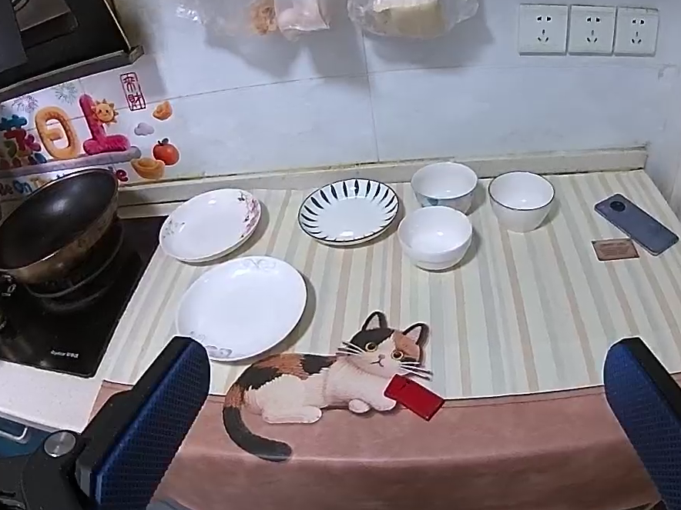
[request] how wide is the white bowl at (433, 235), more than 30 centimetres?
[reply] no
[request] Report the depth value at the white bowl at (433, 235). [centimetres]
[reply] The depth is 79.7 centimetres.
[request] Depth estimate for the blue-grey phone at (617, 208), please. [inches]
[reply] 32.7 inches or so.
